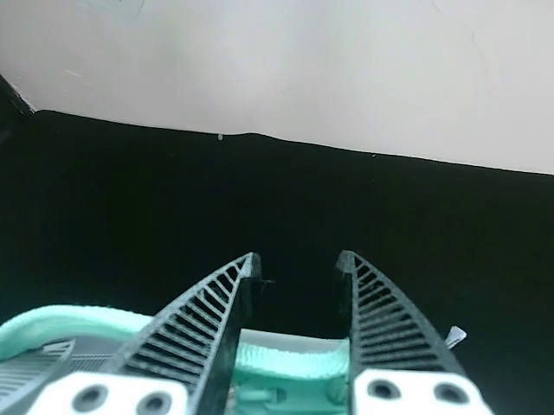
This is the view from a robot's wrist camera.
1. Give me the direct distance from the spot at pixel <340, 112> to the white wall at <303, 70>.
5.9 cm
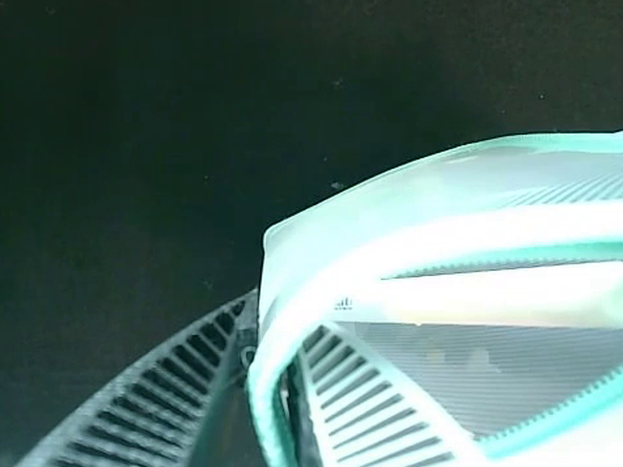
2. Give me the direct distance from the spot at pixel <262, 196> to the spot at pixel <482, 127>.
9.7 cm
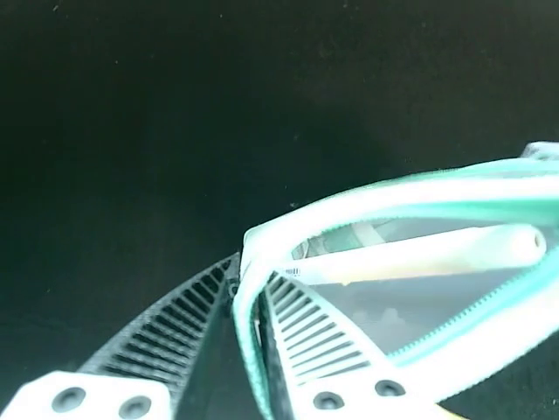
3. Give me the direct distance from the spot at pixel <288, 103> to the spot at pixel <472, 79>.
13.1 cm
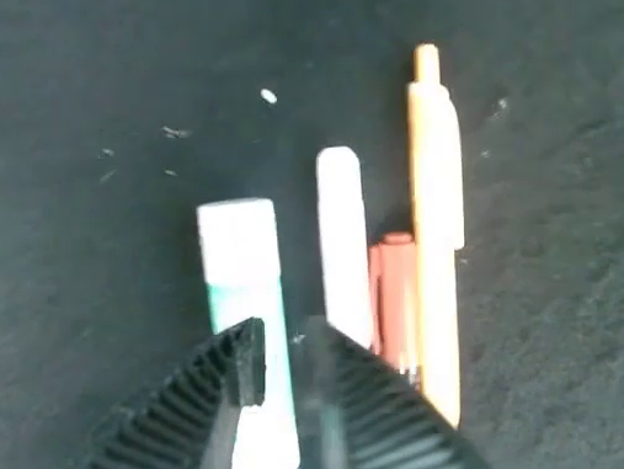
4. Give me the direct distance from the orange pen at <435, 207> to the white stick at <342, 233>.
3.0 cm
